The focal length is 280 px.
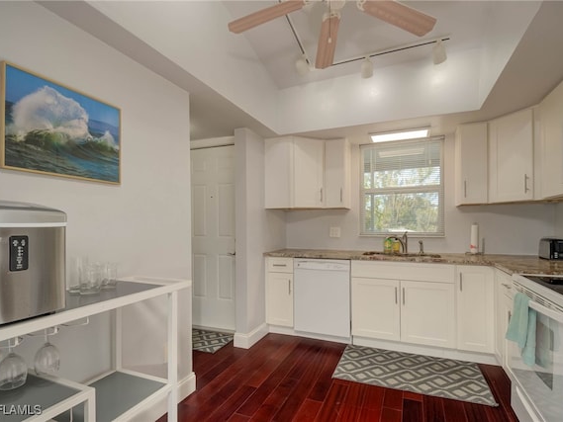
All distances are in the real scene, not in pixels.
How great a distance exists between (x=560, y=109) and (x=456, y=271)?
1.43 metres

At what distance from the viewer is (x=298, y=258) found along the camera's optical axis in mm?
3105

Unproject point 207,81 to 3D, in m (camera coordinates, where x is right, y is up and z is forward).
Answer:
(-0.53, 0.93, 2.06)

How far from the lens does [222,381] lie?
2.27 metres

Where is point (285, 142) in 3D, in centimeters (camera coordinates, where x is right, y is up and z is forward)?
(5, 77, 319)

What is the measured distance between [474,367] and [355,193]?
205 centimetres

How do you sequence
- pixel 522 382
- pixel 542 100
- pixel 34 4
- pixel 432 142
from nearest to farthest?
pixel 34 4
pixel 522 382
pixel 542 100
pixel 432 142

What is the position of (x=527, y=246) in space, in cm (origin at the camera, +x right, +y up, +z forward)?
(246, -36, 277)

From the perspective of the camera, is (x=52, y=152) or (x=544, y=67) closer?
(x=52, y=152)

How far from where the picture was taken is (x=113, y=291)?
1.29m

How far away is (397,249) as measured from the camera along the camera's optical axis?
313 centimetres

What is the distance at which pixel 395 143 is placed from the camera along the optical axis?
130 inches

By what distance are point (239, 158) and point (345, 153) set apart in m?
1.21

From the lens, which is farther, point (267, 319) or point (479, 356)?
point (267, 319)

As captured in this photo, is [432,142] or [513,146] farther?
[432,142]

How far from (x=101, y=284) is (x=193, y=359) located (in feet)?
5.52

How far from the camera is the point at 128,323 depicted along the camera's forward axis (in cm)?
173

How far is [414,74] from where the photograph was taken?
8.43 feet

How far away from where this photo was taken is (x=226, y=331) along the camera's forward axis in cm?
328

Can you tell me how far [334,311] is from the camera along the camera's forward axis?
2935 millimetres

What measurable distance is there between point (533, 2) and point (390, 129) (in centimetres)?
158

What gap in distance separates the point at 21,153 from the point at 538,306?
8.61 ft

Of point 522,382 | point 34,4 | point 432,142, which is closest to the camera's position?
point 34,4
